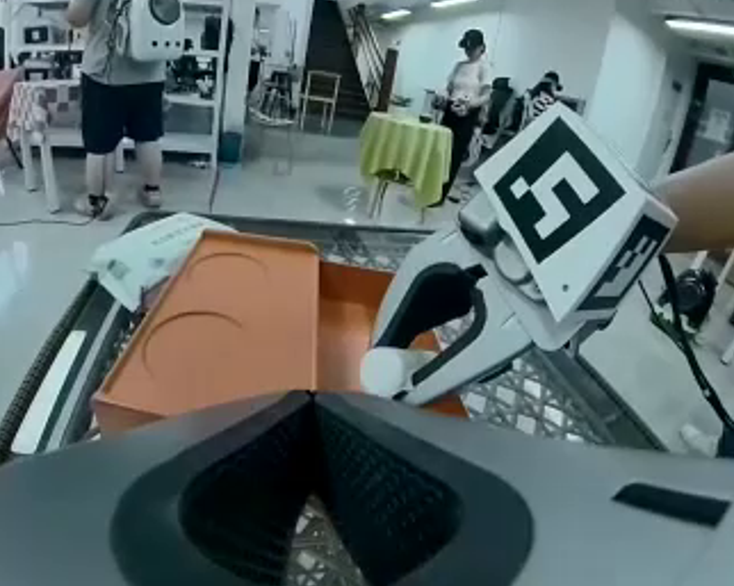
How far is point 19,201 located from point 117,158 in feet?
2.901

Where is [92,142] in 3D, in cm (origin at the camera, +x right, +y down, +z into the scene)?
(-142.9, -73.7, 133.4)

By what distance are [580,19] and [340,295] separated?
15.455 feet

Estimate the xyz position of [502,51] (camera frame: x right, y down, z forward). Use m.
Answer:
(2.023, -3.262, 3.972)

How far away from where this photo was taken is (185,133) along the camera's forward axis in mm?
2892

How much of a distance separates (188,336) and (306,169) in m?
3.177

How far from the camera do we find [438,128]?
2.167 metres

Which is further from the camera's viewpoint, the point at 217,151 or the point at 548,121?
the point at 217,151

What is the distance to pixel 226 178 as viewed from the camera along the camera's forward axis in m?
2.556

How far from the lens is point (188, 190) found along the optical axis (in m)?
2.219

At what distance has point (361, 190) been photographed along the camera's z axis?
2958mm

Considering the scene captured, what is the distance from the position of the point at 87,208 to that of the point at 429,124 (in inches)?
90.82

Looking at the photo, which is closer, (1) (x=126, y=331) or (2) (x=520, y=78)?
(1) (x=126, y=331)

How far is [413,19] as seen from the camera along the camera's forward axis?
17.032 feet

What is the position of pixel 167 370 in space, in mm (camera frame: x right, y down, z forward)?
(-134, 58, 216)

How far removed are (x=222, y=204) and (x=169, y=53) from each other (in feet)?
3.580

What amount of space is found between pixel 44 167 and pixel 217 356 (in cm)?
215.8

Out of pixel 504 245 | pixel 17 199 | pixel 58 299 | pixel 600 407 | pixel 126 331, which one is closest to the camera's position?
pixel 504 245

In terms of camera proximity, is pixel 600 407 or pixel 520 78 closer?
pixel 600 407

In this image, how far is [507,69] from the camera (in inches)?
157.85

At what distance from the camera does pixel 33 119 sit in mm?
1167

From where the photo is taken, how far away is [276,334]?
269 millimetres

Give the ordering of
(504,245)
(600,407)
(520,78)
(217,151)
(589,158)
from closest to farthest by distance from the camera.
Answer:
(589,158), (504,245), (600,407), (217,151), (520,78)
